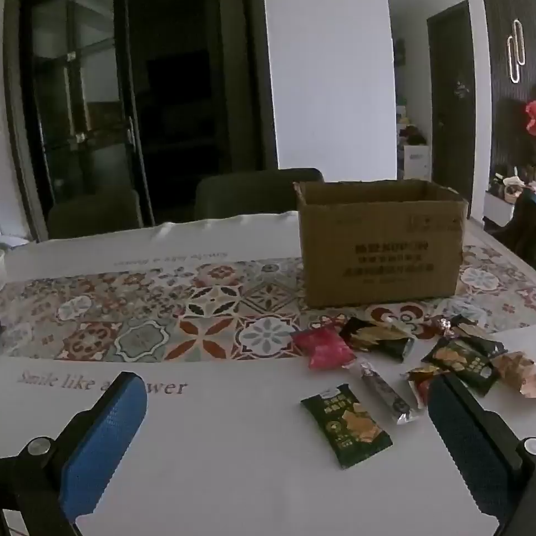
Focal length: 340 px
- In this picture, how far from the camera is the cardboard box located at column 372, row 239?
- 42.9 centimeters.
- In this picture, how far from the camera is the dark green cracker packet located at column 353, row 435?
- 27.9 centimeters.
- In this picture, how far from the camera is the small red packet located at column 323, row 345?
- 37.7 centimeters.
